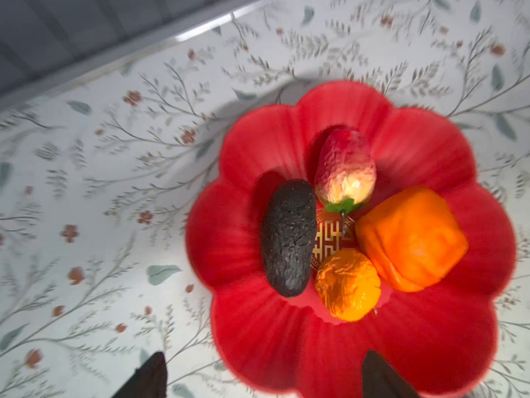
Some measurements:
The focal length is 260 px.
Which side of the image has the wrinkled small orange at (347, 285) in it, right or left? Answer: Right.
Ranking the objects by how close they appear to the image's bottom edge, closest first, does the wrinkled small orange at (347, 285) rank above the pink-cream peach? Answer: Yes.
In the picture, is moving to the blocky orange fruit at (411, 238) from the centre a move away from or towards the right edge? Answer: Towards.
